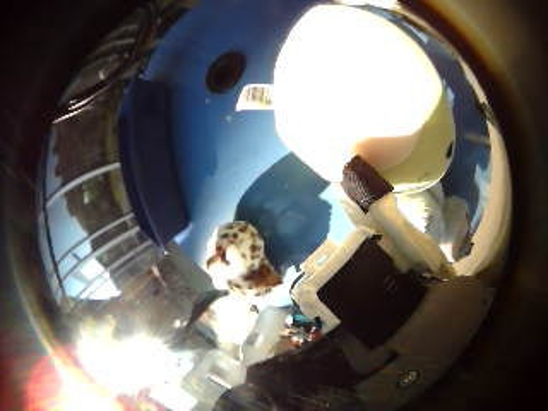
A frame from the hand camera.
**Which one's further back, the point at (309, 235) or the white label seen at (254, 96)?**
The point at (309, 235)

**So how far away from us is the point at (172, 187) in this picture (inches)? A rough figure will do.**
About 9 in

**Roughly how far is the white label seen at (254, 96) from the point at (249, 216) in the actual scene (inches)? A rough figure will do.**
About 7 in

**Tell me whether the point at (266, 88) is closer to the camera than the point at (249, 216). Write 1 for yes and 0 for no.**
1

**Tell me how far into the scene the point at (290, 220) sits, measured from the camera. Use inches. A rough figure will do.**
About 7 in

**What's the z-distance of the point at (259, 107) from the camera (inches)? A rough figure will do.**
About 4 in

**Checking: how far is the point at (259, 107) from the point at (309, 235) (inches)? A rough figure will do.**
About 7 in

